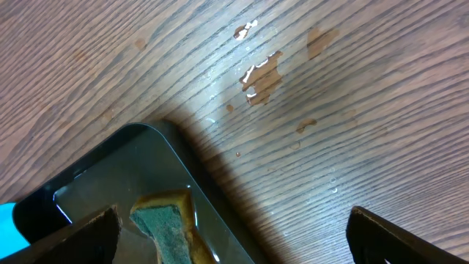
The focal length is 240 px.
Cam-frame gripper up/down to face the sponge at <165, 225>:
Down
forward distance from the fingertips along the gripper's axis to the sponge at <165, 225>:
0.087m
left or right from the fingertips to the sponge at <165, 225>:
Left
